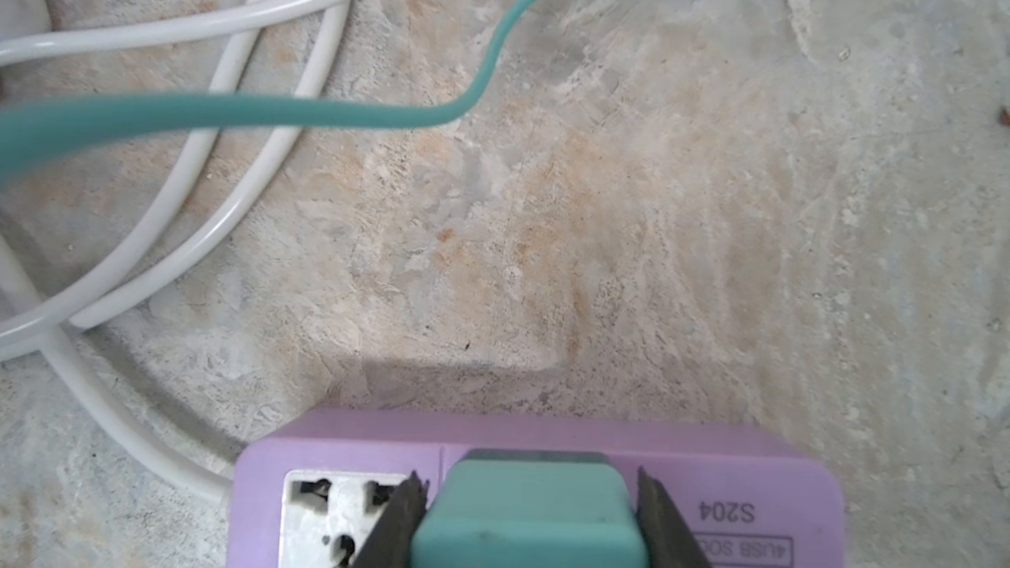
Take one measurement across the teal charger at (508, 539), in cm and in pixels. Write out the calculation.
True size ≈ 3.8 cm
Opposite edges: (413, 539), (643, 539)
Size in pixels = 643 - 413 = 230 px
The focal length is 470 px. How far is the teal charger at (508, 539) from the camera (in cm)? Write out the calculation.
Distance = focal length × true size / size in pixels = 470 × 3.8 / 230 = 7.8 cm
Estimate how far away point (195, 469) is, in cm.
15.5
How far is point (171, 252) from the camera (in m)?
0.160
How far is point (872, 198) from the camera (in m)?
0.157
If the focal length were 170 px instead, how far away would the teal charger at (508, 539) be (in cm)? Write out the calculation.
Distance = focal length × true size / size in pixels = 170 × 3.8 / 230 = 2.8 cm
